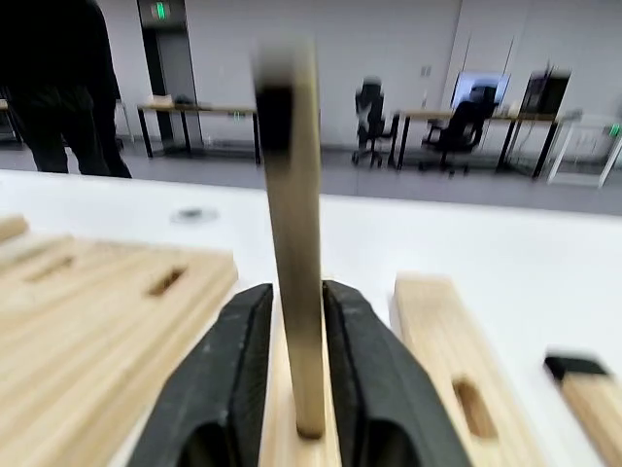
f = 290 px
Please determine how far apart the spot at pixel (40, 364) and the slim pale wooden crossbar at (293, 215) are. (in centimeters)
13.9 centimeters
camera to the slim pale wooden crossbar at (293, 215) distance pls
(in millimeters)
74 millimeters
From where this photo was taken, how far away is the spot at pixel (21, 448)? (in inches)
3.8 inches
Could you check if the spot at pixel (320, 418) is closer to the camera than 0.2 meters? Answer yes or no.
yes
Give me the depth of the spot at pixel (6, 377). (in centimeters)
12.1 centimeters
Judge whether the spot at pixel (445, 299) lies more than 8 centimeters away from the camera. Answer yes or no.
yes
